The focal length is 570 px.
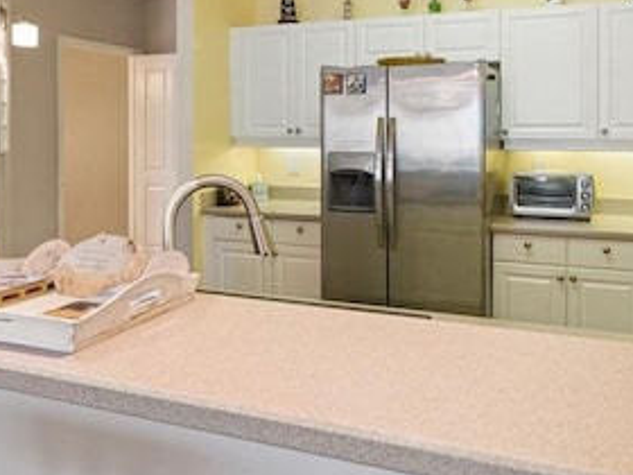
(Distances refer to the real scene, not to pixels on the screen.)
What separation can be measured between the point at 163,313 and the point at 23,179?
4347mm

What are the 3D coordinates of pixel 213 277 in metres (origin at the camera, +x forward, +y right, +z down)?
(3.98, -0.65, 0.23)

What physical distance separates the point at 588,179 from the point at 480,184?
0.74m

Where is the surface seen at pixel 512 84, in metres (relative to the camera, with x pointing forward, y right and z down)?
(3.13, 1.16, -0.90)

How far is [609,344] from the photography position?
0.83 meters

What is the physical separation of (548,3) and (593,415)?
3197 mm

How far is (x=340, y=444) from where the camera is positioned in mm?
640

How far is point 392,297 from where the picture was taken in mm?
3230

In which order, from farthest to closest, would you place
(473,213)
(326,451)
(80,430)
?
(473,213), (80,430), (326,451)

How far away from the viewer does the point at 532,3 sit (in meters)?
3.26

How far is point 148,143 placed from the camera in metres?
5.80

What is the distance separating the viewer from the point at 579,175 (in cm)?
316

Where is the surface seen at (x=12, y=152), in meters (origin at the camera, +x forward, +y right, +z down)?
(4.59, -2.26, -0.69)

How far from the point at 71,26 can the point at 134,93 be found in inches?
34.9

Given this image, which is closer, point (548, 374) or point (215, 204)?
point (548, 374)

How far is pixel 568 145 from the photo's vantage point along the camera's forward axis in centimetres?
309

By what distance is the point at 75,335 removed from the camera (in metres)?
0.86

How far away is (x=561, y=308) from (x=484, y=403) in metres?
2.52

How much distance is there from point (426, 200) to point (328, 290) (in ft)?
2.63

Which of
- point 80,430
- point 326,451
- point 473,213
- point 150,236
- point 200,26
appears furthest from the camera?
point 150,236

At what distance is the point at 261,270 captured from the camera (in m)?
3.70

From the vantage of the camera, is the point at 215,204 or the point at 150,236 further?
the point at 150,236

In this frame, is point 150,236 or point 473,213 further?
point 150,236
